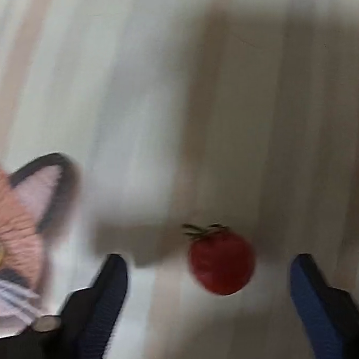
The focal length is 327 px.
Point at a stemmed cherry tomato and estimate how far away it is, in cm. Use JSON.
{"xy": [221, 261], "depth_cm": 12.0}
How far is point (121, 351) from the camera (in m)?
0.127
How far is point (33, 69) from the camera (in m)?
0.130
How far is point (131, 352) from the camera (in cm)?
12.7
